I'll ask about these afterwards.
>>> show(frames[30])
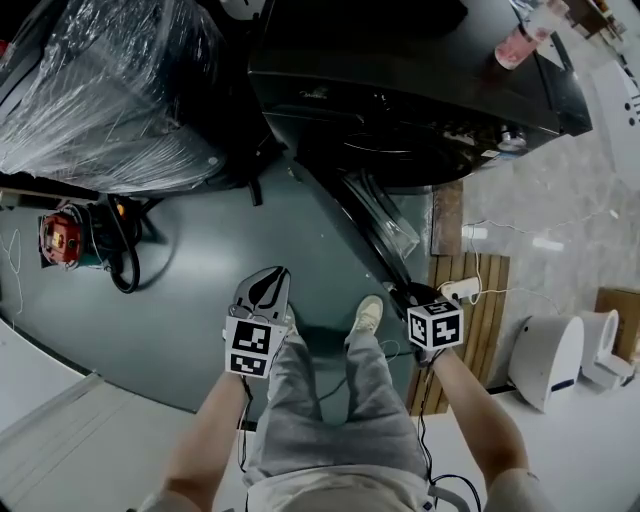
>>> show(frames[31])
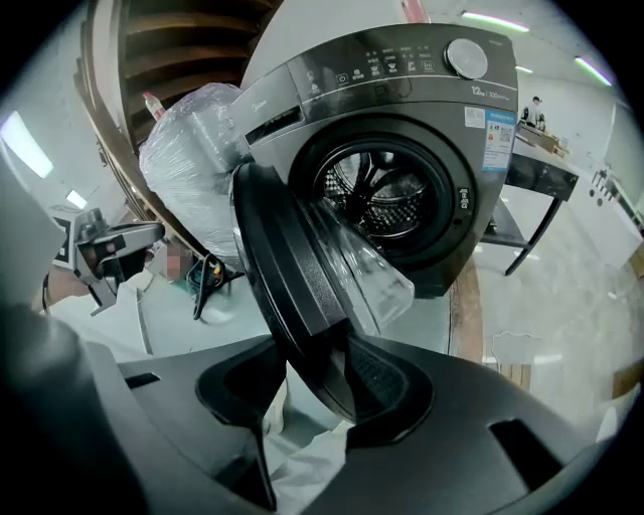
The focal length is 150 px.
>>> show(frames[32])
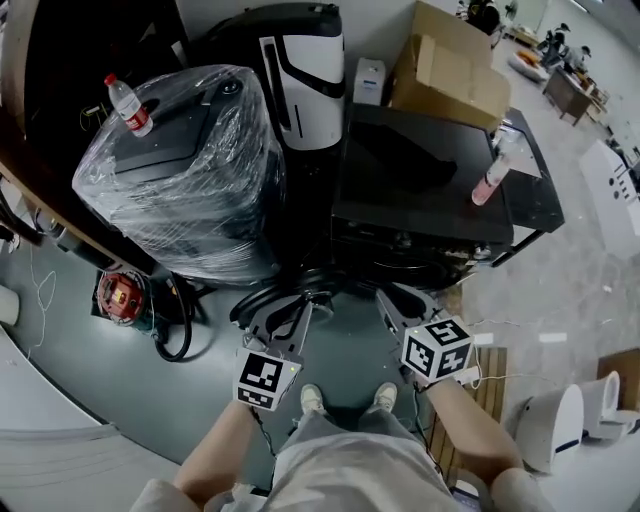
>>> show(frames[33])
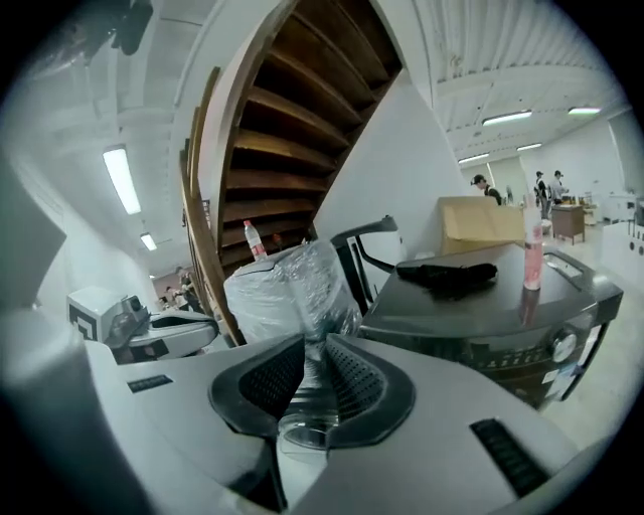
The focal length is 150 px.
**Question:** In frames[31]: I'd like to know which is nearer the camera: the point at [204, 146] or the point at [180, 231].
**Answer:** point at [204, 146]

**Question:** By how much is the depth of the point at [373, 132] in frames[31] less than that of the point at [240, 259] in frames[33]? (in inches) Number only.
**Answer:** 49.8

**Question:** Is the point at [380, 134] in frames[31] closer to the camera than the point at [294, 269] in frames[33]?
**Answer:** Yes

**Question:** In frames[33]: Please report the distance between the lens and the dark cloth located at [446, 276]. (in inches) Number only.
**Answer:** 14.5

